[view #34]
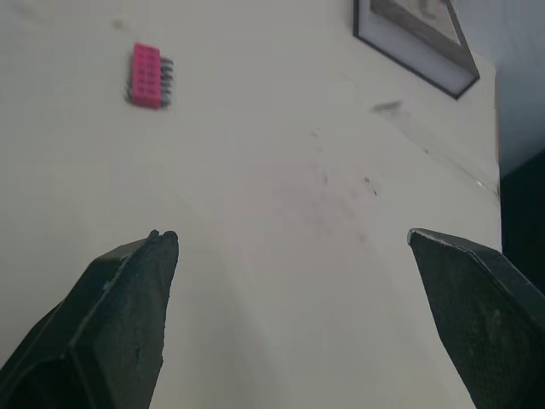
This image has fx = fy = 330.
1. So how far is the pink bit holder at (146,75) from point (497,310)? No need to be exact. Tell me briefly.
Looks like 20 centimetres.
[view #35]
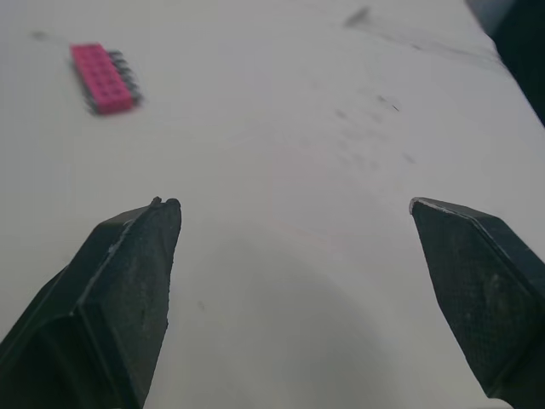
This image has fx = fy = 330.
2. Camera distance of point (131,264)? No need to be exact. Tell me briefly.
Close to 7 centimetres.
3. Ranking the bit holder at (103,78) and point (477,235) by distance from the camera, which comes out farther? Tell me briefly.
The bit holder at (103,78).
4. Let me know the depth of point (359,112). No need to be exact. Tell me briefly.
Looks like 22 centimetres.
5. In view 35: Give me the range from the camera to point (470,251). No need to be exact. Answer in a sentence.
The depth is 7 centimetres.
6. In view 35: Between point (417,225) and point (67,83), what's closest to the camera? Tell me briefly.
Point (417,225), it seems.
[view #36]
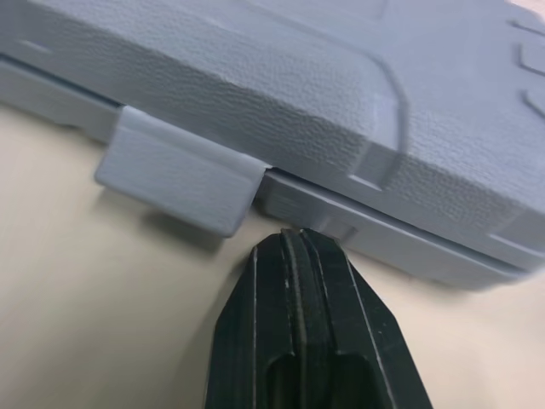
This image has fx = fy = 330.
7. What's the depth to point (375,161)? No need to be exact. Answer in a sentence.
It's about 7 centimetres away.
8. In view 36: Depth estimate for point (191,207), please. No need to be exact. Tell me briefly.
About 7 centimetres from the camera.
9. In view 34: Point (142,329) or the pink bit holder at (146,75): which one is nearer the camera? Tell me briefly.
Looks like point (142,329).
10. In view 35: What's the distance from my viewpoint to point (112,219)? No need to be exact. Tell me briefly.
Looks like 7 centimetres.
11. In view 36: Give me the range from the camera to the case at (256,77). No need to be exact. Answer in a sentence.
That's 7 centimetres.
